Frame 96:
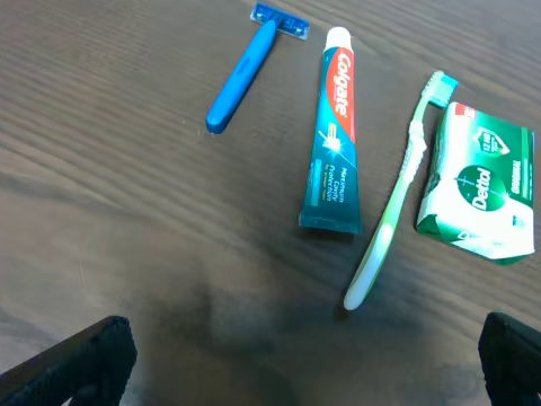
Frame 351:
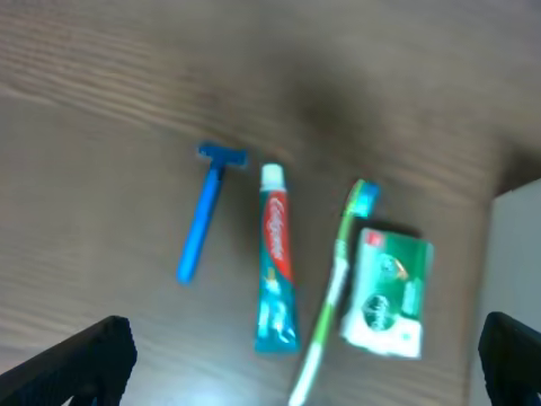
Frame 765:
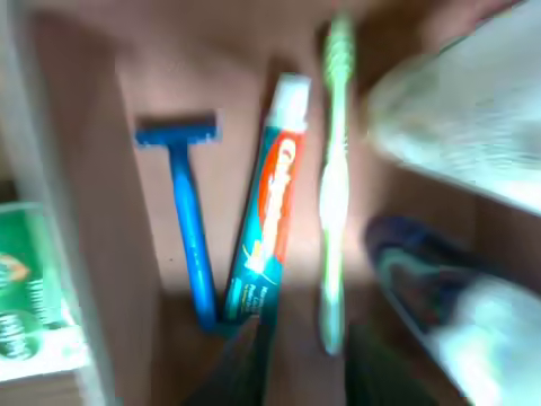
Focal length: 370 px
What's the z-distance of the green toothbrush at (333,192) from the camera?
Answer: It's about 206 millimeters away.
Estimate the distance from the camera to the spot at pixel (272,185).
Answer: I'd say 194 millimeters.
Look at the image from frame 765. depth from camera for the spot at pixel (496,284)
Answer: The camera is 127 millimeters from the spot at pixel (496,284).
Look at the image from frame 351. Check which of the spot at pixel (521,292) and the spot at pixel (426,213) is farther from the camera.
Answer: Looks like the spot at pixel (426,213).
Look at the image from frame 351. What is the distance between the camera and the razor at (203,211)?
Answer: Maybe 297 millimeters.
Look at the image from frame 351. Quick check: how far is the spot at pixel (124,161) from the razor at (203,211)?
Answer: I'd say 83 millimeters.
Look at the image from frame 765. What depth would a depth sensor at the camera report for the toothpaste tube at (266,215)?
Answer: Somewhere near 198 millimeters.
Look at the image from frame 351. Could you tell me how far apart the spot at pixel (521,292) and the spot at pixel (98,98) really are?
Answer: Around 373 millimeters.
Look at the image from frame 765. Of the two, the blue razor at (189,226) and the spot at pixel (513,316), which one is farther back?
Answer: Looks like the blue razor at (189,226).
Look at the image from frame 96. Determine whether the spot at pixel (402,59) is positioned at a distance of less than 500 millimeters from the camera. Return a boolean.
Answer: true
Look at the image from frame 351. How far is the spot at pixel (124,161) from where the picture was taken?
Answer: Around 317 millimeters.
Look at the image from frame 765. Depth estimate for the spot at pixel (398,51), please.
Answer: About 190 millimeters.
